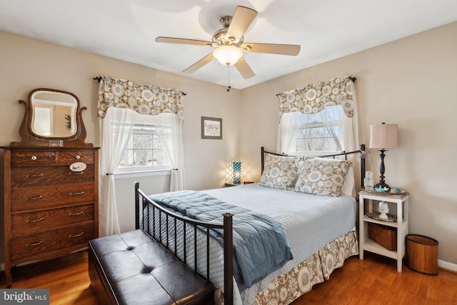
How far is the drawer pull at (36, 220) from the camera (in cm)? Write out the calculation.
Endpoints: (27, 222), (44, 219)
Actual size ~ 17.0 cm
Size in pixels = sqrt((44 - 27)**2 + (222 - 219)**2) = 17 px
Focal length ~ 220 px
Depth = focal length * actual size / size in pixels = 220 * 17.0 / 17 = 220.0 cm
